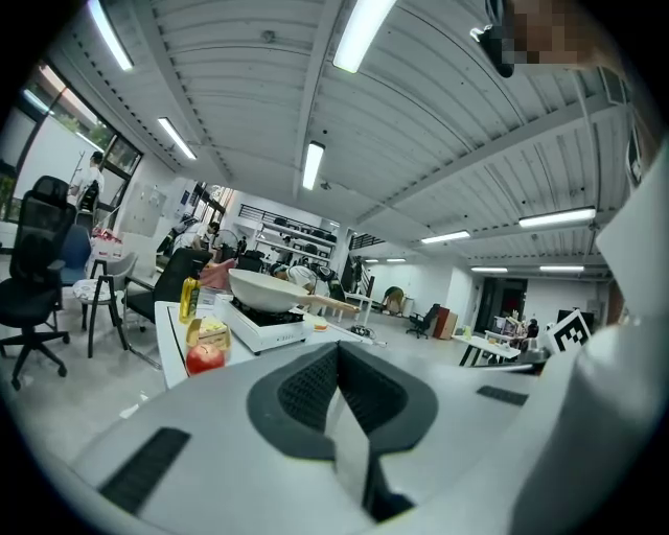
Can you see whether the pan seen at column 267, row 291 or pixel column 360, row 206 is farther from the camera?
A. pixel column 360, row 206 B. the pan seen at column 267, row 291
A
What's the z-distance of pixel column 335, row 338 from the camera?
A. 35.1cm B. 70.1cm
B
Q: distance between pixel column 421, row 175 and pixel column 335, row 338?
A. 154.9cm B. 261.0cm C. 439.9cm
B
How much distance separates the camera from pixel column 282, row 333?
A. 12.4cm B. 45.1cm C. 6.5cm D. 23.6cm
B
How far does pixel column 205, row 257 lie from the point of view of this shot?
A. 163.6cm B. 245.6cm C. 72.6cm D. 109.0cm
D
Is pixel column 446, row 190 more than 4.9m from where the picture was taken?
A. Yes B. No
B
